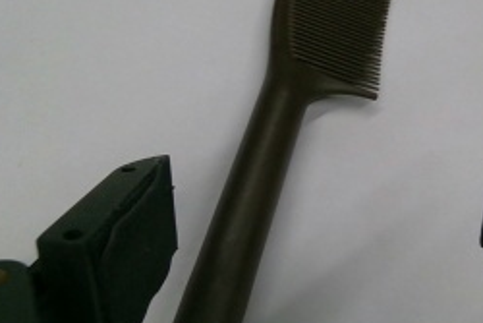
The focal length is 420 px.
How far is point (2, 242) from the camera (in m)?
0.136
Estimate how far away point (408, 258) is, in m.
0.152
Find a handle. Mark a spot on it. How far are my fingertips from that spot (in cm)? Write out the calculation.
Where the fingertips would meet: at (340, 189), depth ≈ 11.2 cm
Handle: at (207, 322), depth ≈ 11.5 cm
Ahead = object depth − fingertip depth = 11.5 − 11.2 = 0.3 cm
Right of the fingertips ≈ -3.6 cm
Down from the fingertips ≈ 3.7 cm
Straight-line distance = √(ahead² + right² + down²) = √(0.3² + (-3.6)² + 3.7²) = 5.2 cm
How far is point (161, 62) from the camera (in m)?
0.172
